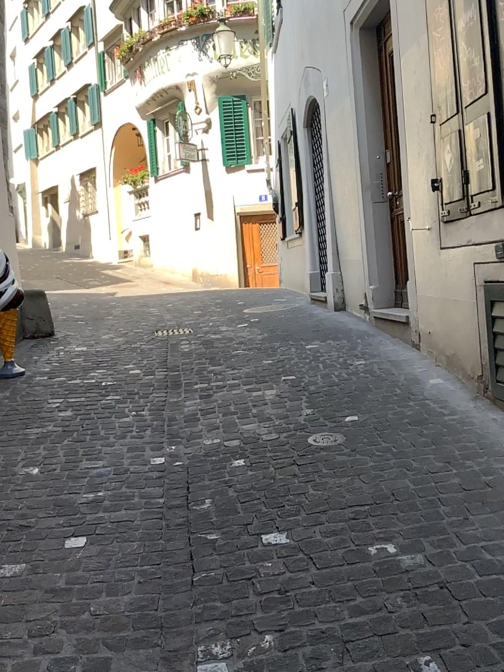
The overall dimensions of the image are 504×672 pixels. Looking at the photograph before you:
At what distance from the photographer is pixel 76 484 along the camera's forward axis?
12.1ft

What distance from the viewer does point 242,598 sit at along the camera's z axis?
260 centimetres

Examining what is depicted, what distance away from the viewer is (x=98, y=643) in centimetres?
242

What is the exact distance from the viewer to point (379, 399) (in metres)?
4.60

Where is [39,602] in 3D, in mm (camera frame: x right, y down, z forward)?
(-696, 871, 2661)

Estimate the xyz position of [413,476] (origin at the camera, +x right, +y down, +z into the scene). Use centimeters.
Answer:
(69, 60, 341)

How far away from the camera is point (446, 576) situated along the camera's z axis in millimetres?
2593

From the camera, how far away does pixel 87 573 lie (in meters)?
2.84

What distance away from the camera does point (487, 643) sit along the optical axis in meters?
2.23

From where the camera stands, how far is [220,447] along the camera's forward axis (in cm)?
403

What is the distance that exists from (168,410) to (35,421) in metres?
0.77

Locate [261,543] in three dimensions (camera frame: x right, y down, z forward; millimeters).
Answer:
(35, 759, 2954)

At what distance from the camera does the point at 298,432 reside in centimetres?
415
